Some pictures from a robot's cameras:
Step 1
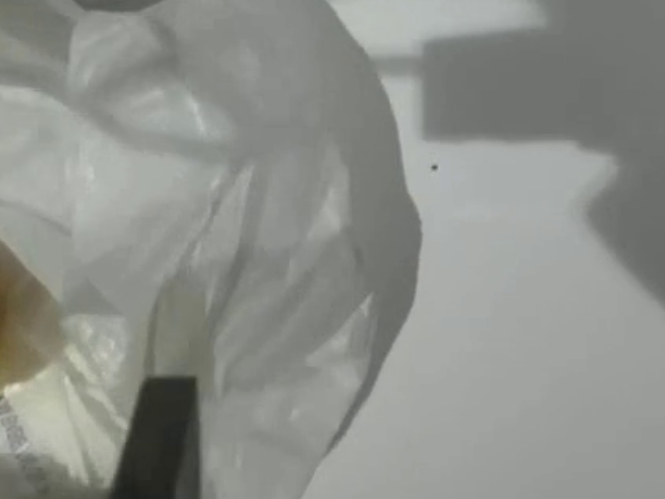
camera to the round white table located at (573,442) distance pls 0.423 metres
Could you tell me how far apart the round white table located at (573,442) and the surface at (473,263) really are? 0.087 metres
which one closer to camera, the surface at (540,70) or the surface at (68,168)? the surface at (68,168)
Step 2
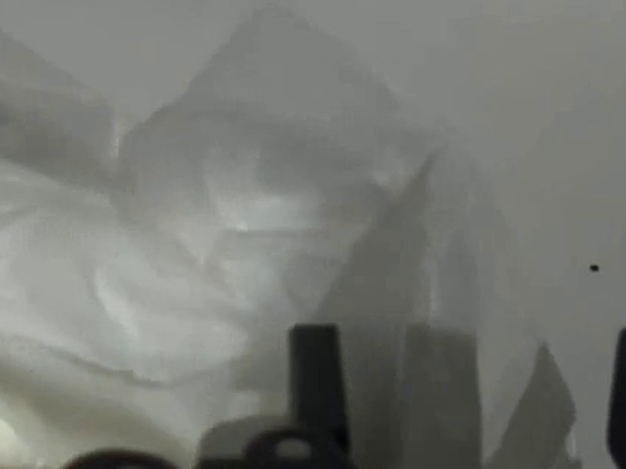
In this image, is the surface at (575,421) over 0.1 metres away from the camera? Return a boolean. true
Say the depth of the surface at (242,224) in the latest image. 0.207 metres
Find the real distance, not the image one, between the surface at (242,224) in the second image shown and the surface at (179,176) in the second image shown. 0.016 metres
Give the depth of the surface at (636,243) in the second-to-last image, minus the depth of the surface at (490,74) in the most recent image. 0.145 metres
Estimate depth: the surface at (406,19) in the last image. 0.234 metres
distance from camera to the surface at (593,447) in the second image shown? 0.252 metres
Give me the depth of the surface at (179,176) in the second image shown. 0.209 metres
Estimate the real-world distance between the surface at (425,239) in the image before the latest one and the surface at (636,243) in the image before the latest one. 0.070 metres
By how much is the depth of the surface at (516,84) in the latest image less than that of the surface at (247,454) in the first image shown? 0.074 metres
